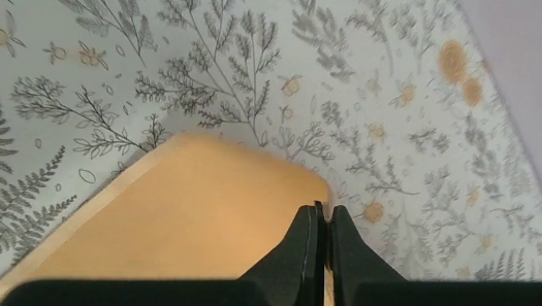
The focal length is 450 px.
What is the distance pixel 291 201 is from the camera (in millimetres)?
319

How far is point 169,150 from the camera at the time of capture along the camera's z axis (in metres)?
0.284

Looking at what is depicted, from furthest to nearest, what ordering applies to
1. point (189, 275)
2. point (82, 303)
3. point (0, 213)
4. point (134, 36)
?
point (189, 275), point (134, 36), point (0, 213), point (82, 303)

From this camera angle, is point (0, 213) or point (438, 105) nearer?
point (0, 213)

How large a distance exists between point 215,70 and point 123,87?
57mm

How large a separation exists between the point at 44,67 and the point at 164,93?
0.063 metres

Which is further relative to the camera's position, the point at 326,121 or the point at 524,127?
the point at 524,127

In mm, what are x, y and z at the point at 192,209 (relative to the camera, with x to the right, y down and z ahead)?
(-49, 37, 296)

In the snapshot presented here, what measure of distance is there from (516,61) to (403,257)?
0.699ft

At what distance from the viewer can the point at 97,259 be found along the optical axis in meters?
0.274

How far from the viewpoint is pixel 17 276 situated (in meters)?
0.255

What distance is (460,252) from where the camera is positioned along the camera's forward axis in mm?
424

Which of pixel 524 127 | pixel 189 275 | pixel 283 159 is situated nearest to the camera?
pixel 189 275

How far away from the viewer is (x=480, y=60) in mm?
416

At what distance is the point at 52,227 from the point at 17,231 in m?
0.016

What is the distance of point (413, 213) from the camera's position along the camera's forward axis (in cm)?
38.8

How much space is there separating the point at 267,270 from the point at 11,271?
0.217 metres

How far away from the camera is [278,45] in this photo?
0.315 metres

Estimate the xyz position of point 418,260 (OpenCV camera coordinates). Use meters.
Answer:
(0.137, 0.100, 0.396)

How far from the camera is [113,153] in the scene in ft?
0.892

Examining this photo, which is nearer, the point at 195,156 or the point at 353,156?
the point at 195,156

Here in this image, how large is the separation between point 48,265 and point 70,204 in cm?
3.5

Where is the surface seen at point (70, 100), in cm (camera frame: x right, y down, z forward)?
(-10.8, -2.9, 26.0)
